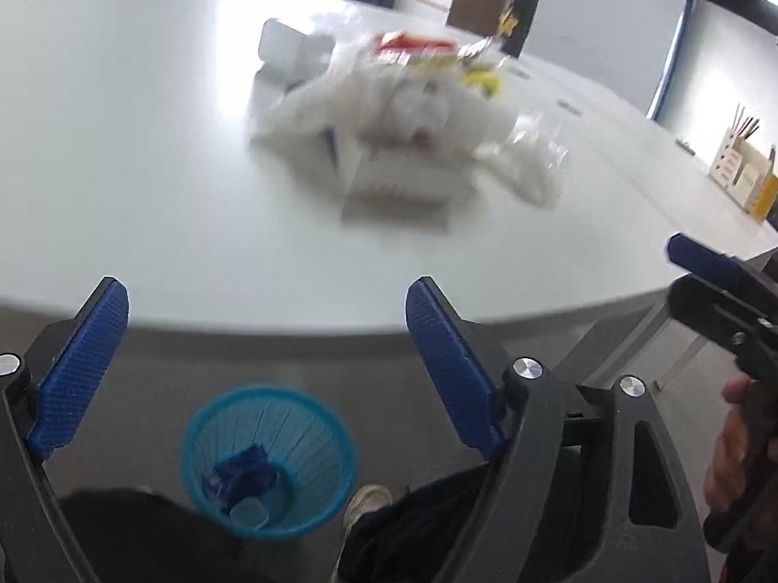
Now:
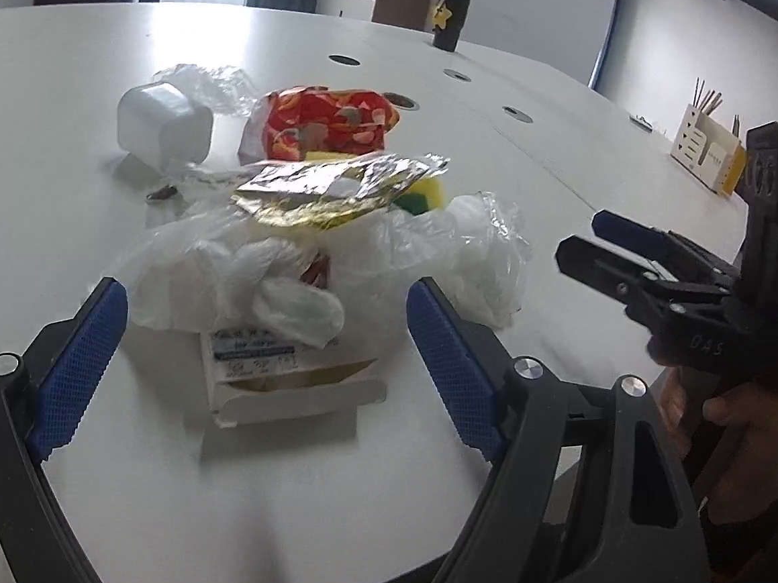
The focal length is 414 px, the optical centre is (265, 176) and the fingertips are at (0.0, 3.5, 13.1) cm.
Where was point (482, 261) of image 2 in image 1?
[530, 149]
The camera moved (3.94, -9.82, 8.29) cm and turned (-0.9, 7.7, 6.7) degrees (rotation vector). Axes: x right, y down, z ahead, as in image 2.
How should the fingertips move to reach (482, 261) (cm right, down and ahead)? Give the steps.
In image 1: (530, 149)
Lens distortion: too large to triangulate
Estimated depth: about 23.3 cm
Right of the camera: about 13.8 cm
Down from the camera: about 5.5 cm
Offset = (right, down, depth) - fingertips = (13.8, 5.5, 23.3) - (0.0, 3.5, 13.1) = (13.8, 2.0, 10.2) cm
Between the fingers? no
